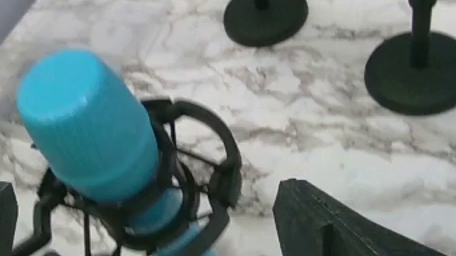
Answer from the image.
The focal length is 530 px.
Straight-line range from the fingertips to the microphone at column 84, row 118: 0.05 metres.
